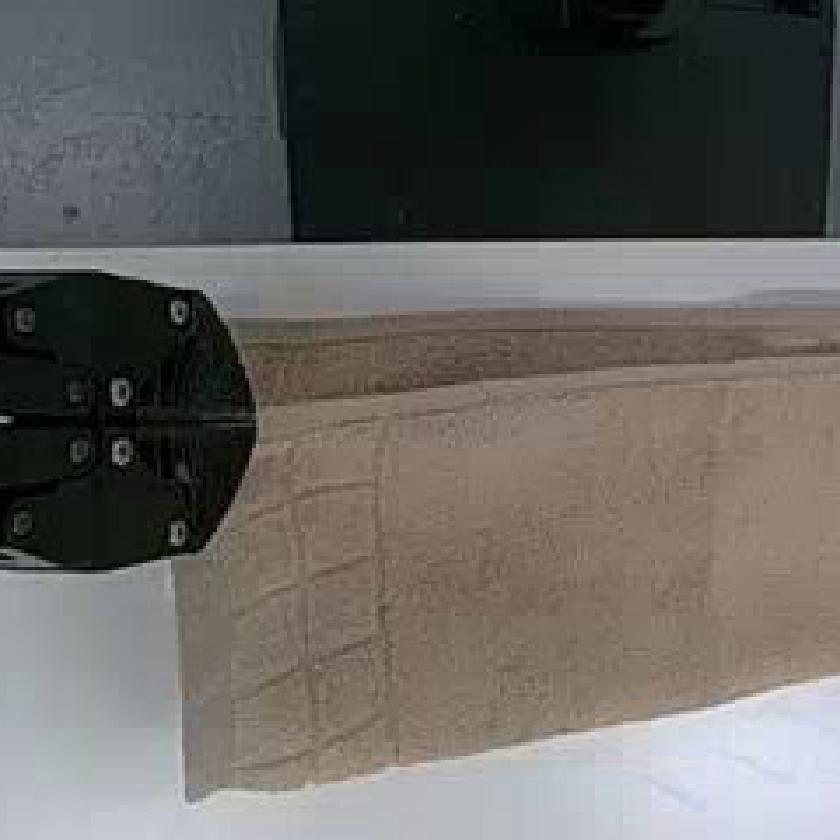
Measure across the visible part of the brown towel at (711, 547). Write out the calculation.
Physical span: about 17.6 cm
Edges: (699, 313), (719, 701)
Span in pixels = sqrt((719 - 699)^2 + (701 - 313)^2) = 389 px
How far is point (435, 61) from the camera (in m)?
0.71
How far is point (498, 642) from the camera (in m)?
0.31
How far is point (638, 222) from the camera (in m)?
0.79
